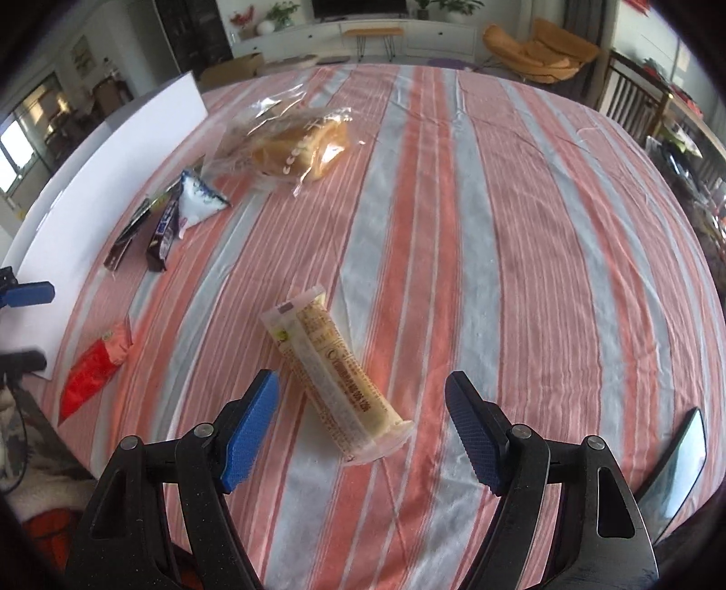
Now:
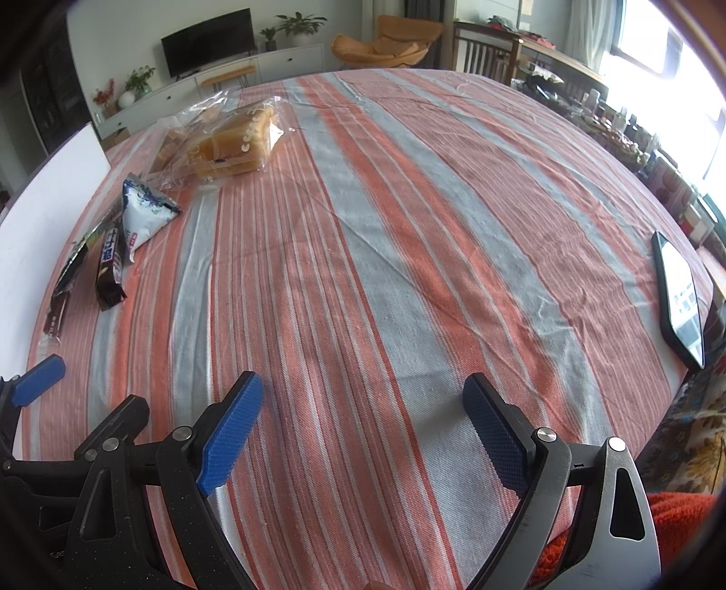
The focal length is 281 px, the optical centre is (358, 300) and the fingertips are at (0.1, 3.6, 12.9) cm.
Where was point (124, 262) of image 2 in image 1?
[175, 236]
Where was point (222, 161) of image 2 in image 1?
[267, 175]
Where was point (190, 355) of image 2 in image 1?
[188, 342]
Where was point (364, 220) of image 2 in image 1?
[360, 285]
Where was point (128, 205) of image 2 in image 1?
[183, 192]
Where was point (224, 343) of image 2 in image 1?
[210, 346]
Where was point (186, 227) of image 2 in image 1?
[229, 222]
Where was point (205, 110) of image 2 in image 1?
[279, 103]
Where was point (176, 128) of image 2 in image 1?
[244, 120]
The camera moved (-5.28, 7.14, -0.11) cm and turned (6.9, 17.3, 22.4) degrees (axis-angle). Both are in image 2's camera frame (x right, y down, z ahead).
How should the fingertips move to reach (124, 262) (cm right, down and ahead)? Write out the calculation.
In image 1: (175, 236)
Lens distortion: too large to triangulate
Depth by eye ~ 15.9 cm
Right of the camera ~ -18.1 cm
Down from the camera ~ -2.9 cm
From the fingertips = (right, down, depth) - fingertips = (-18.1, -2.9, 15.9) - (0.1, 3.6, 12.9) = (-18.2, -6.5, 3.0) cm
If I closed now, would that point be between the fingertips? no
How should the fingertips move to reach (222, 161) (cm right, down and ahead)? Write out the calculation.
In image 1: (267, 175)
Lens distortion: too large to triangulate
Depth by eye ~ 17.3 cm
Right of the camera ~ -10.2 cm
Down from the camera ~ -10.4 cm
From the fingertips = (right, down, depth) - fingertips = (-10.2, -10.4, 17.3) - (0.1, 3.6, 12.9) = (-10.3, -14.0, 4.4) cm
If I closed now, would that point be between the fingertips? no
